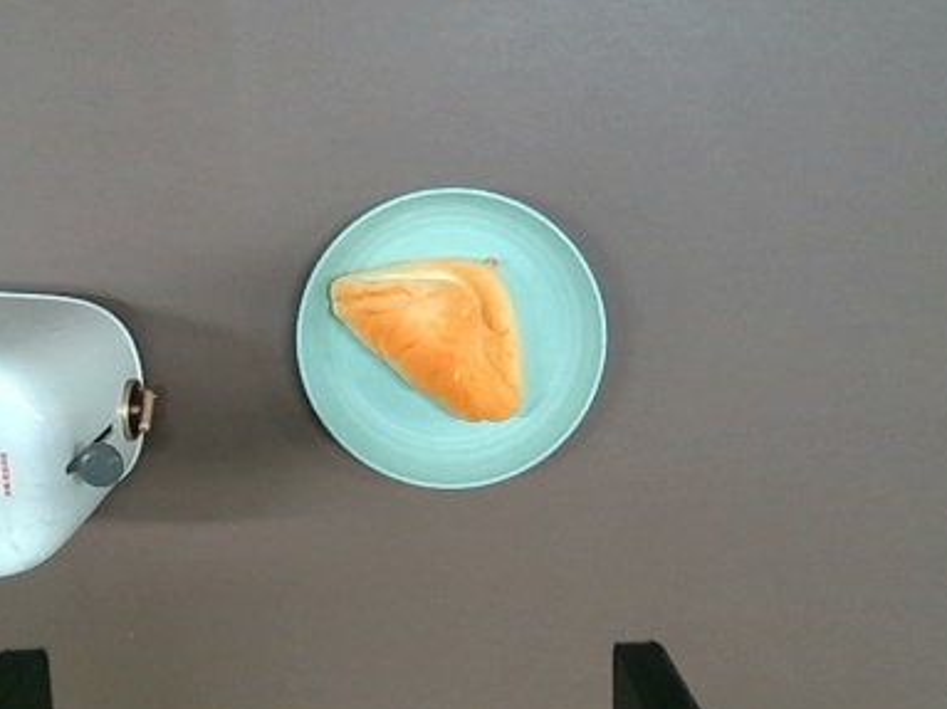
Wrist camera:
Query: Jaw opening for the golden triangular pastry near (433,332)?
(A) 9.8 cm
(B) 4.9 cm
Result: (A)
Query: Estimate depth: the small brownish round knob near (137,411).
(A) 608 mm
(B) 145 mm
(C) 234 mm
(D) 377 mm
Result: (A)
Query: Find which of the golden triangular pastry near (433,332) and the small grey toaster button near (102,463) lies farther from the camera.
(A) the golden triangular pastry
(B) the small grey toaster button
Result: (A)
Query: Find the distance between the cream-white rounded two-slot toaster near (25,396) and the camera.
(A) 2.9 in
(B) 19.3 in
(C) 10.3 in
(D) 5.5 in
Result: (B)
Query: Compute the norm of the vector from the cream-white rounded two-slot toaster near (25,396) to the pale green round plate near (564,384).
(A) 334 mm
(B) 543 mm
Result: (A)
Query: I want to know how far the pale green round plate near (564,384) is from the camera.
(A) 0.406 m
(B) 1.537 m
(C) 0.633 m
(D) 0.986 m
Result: (C)
